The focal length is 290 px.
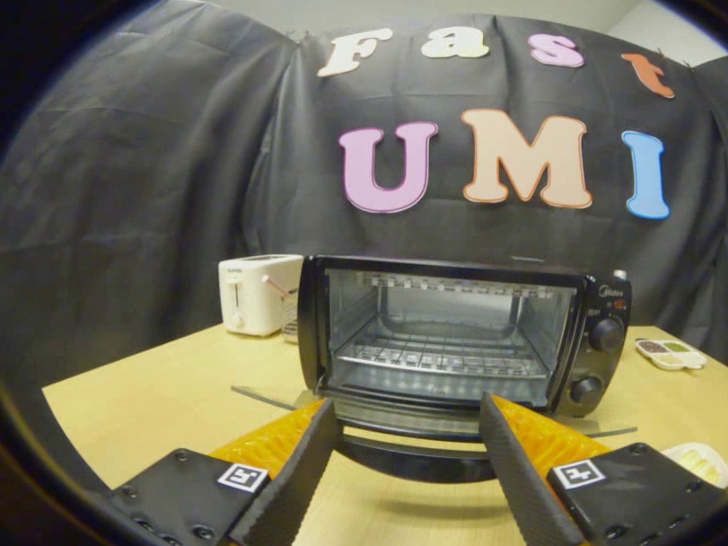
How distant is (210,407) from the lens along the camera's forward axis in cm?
32.0

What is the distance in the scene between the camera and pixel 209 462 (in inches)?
2.69

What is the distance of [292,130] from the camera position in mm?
885

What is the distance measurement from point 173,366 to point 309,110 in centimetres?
94.0

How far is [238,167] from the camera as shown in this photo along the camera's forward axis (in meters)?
0.864

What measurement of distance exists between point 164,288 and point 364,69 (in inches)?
39.57

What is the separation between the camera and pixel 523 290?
0.801 feet

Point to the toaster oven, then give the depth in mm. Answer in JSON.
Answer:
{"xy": [462, 339], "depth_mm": 464}

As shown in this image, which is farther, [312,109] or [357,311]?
[312,109]

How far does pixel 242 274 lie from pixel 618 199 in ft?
3.067

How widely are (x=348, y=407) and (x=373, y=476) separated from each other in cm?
10.4

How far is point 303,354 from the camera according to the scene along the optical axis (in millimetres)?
293

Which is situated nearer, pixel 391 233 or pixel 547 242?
pixel 547 242

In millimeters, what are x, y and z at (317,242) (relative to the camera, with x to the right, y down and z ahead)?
(-146, -110, 900)

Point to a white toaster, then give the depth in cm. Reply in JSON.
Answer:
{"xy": [258, 293], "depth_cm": 54.7}

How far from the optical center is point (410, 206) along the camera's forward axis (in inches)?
30.58

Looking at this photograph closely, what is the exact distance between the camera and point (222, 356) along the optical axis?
479mm

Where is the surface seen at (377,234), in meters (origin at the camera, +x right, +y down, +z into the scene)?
(0.036, -0.124, 0.826)

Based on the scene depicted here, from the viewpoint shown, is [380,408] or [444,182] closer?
[380,408]
